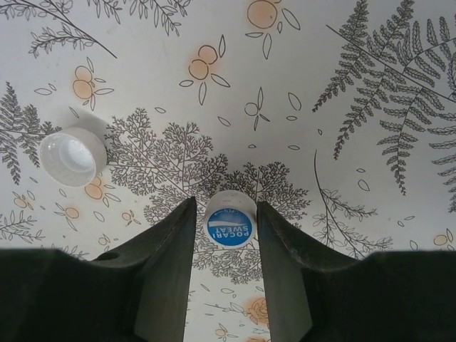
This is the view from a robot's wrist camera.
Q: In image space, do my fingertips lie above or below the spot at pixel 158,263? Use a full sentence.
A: In the 2D image, the fingertips are above the spot at pixel 158,263.
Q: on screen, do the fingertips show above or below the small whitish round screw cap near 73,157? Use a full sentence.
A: In the photo, the fingertips are below the small whitish round screw cap near 73,157.
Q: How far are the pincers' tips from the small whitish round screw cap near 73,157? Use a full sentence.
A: The distance from the fingertips to the small whitish round screw cap near 73,157 is 0.09 m.
